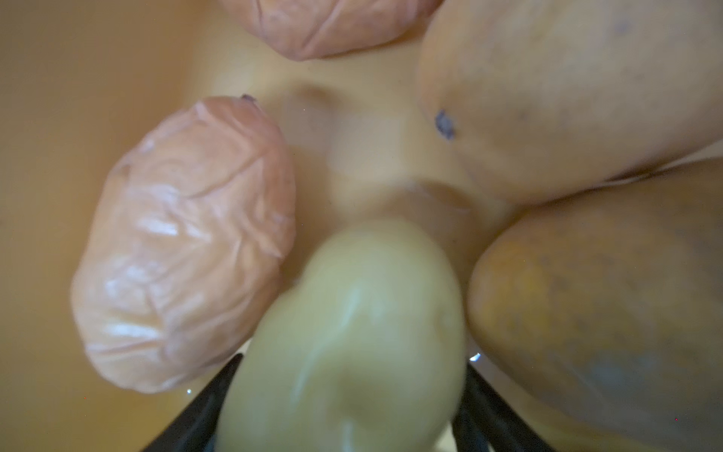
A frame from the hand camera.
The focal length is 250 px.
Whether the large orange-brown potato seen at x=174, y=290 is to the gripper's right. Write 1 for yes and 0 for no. 0
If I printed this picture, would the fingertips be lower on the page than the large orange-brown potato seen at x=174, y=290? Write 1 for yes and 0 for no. 1
